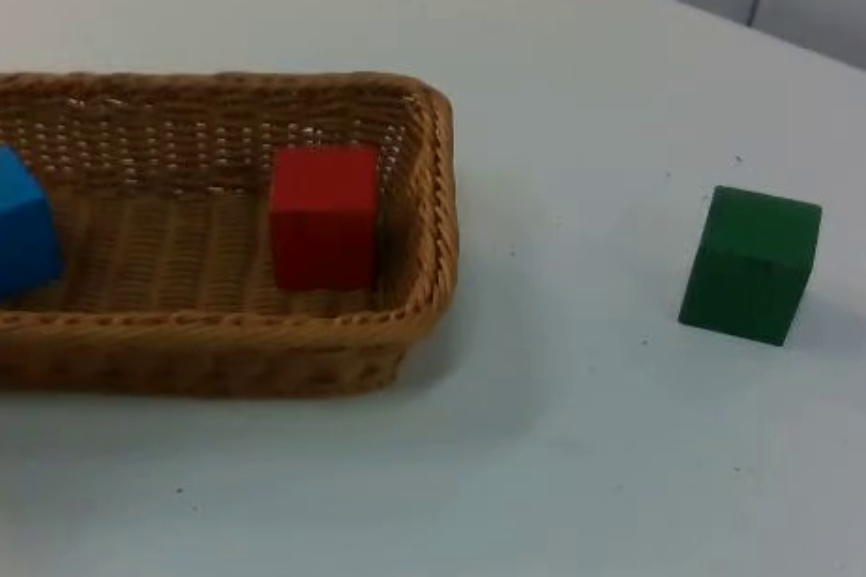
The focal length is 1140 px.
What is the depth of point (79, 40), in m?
0.75
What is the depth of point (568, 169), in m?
0.65
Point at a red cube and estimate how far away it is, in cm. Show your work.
Position in the image: (321, 188)
Edges: (324, 148), (324, 287)
Apparent span = 287 − 148 = 139 px
Real span ≈ 6.6 cm
Depth = focal length × real span ÷ apparent span = 1140 × 6.6 ÷ 139 = 54.1 cm
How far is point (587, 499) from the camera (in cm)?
49.4
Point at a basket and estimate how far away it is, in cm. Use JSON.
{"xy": [150, 165], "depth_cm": 62.1}
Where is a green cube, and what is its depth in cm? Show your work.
Position in the image: (754, 259)
Edges: (734, 333), (771, 198)
Apparent span = √((771 − 734)² + (333 − 198)²) = 140 px
Real span ≈ 6.5 cm
Depth = focal length × real span ÷ apparent span = 1140 × 6.5 ÷ 140 = 52.9 cm
